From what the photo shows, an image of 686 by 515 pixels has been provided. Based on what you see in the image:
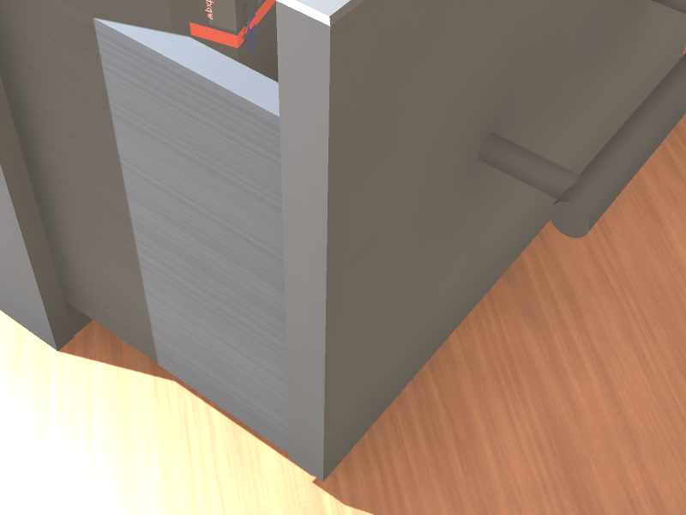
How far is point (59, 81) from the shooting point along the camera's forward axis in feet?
0.83

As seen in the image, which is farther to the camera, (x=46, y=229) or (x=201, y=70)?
(x=46, y=229)

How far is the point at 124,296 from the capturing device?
0.31m

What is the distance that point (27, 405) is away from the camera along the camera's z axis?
1.053 feet

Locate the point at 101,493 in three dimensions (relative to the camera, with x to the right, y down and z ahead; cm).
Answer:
(-6.9, 6.8, 30.2)

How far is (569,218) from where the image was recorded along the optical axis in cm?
25.6

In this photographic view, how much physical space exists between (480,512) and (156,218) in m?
0.12

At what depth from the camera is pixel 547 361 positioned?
1.103 feet

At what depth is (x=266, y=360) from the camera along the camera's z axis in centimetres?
27.6

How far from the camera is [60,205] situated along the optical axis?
29.7 cm

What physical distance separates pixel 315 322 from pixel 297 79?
0.228ft

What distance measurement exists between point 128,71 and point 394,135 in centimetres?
6.1

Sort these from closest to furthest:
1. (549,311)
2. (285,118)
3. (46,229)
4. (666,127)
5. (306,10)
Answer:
(306,10) < (285,118) < (666,127) < (46,229) < (549,311)

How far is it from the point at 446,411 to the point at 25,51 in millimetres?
161

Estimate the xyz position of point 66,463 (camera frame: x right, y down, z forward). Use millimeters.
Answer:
(-81, 60, 308)

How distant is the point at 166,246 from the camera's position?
27.2 centimetres

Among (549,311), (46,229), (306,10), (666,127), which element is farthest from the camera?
(549,311)

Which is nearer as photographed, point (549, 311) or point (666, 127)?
point (666, 127)

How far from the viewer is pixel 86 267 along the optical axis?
1.025 ft

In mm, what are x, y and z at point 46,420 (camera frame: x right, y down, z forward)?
(-90, 49, 318)

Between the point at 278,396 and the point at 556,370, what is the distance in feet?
0.32

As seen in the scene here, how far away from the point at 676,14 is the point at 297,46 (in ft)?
0.76
